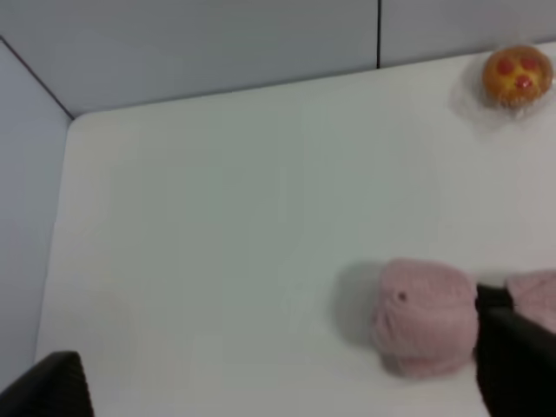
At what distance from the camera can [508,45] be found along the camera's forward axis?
0.613m

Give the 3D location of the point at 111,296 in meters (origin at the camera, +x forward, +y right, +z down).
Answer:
(0.566, -0.183, 0.091)

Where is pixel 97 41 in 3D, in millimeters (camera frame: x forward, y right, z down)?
(594, -207, -190)

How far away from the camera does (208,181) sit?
614mm

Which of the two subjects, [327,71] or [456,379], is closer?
[456,379]

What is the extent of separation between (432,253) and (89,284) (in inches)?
14.37

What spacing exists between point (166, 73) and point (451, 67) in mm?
341

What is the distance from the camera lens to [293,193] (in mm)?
588

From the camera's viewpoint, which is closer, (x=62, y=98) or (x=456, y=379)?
(x=456, y=379)

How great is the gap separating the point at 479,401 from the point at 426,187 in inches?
8.54

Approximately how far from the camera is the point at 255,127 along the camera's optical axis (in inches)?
25.09

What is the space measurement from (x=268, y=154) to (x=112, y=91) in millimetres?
218

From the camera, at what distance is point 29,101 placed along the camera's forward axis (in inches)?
24.40

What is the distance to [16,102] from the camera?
0.596 meters

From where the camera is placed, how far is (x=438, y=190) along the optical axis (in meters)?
0.561

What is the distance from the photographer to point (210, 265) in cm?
56.6

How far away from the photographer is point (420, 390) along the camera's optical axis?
0.482 metres

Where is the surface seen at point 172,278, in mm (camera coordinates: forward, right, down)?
(566, -119, 72)

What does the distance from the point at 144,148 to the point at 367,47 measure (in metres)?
0.293

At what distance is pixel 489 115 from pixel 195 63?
343mm
